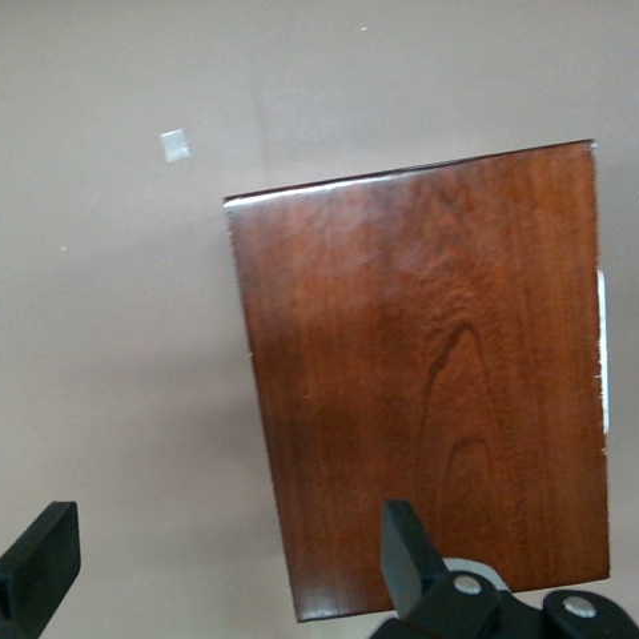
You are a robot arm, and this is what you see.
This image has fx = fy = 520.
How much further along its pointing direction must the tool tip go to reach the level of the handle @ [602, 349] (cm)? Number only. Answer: 21.4
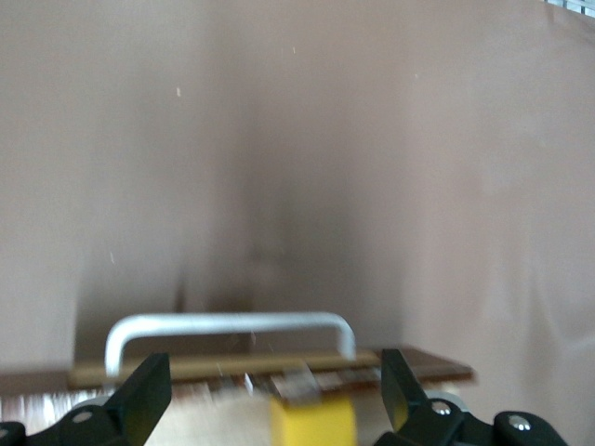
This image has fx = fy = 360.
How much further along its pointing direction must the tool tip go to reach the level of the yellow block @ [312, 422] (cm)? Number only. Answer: 7.1
